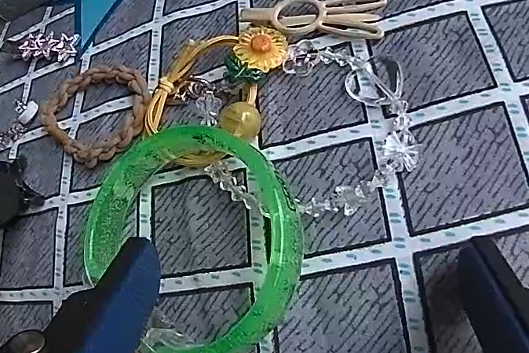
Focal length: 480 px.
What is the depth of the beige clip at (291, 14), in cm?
18.2
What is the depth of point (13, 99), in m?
0.226
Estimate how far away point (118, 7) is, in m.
0.229
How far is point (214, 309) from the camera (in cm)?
13.8
